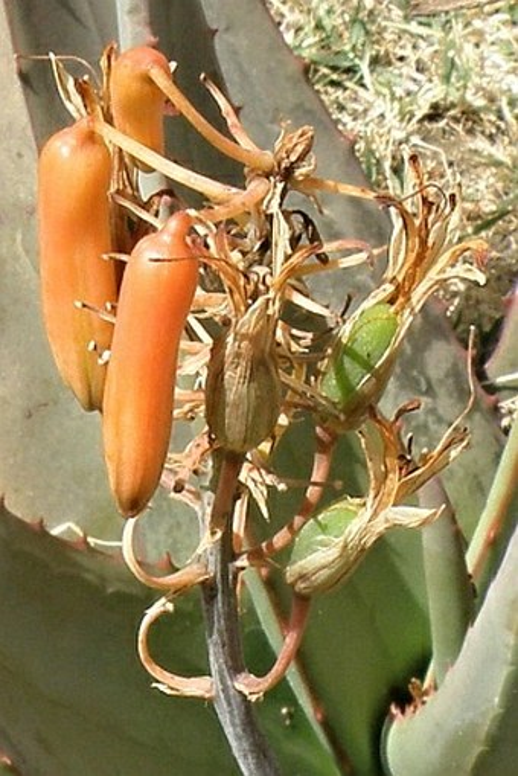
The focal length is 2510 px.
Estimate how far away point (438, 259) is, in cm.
30.2
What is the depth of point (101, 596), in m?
0.390
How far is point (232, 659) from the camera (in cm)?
30.5
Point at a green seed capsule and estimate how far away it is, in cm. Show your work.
Location: (360, 360)
Edge pixels: (340, 410), (384, 302)
Span in the image = √((384 − 340)² + (410 − 302)²) = 117 px
True span ≈ 1.4 cm
Depth = focal length × true span / span in the image = 2510 × 1.4 / 117 = 30.0 cm
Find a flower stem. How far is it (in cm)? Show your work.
Location: (230, 636)
Edge pixels: (224, 453), (243, 773)
Span in the image = √((243 − 224)² + (773 − 453)²) = 321 px
True span ≈ 3.9 cm
Depth = focal length × true span / span in the image = 2510 × 3.9 / 321 = 30.5 cm
